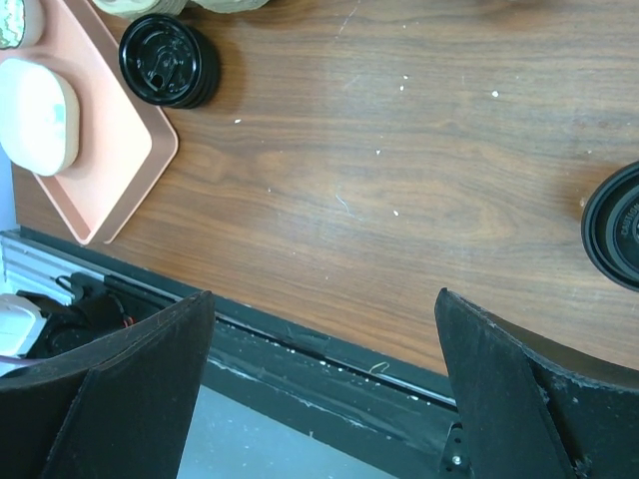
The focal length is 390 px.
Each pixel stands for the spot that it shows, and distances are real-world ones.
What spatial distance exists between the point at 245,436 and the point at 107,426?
0.544 meters

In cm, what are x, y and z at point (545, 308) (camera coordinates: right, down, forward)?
(20.6, 6.0, 36.7)

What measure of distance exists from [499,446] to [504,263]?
1.016ft

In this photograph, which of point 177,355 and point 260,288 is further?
point 260,288

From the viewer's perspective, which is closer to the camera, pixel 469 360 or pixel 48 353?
pixel 469 360

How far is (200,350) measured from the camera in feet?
0.428

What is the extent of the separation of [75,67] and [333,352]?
510 mm

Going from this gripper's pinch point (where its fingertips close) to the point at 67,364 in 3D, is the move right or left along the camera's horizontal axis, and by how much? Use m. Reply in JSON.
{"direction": "left", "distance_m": 0.049}

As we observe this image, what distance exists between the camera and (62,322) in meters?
0.497

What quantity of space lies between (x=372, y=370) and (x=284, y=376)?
0.123 meters

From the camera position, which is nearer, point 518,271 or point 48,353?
point 518,271

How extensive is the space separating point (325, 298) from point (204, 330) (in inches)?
13.07

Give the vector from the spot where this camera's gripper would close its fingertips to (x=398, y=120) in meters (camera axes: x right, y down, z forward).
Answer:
(0.071, -0.141, 0.234)

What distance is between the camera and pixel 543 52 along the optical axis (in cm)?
32.4

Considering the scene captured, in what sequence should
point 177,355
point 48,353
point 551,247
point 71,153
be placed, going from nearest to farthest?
point 177,355, point 551,247, point 48,353, point 71,153

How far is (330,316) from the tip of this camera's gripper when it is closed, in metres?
0.322

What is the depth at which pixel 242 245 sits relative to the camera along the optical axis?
0.495m

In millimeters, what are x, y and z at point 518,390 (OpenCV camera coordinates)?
(41, 31, 83)

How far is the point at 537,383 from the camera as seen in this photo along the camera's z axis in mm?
76

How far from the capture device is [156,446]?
0.318 feet

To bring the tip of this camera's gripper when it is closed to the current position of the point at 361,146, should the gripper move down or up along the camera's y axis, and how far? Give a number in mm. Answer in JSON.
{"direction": "up", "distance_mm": 120}

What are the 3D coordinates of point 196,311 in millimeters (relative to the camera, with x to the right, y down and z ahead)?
(-42, 21, 125)

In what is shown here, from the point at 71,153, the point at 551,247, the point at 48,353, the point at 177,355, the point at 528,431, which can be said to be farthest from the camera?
the point at 71,153

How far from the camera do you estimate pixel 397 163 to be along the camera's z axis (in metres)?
0.393

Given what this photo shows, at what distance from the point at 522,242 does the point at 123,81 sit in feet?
1.601

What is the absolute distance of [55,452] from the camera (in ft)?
0.208

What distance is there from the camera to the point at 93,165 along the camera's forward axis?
550 mm
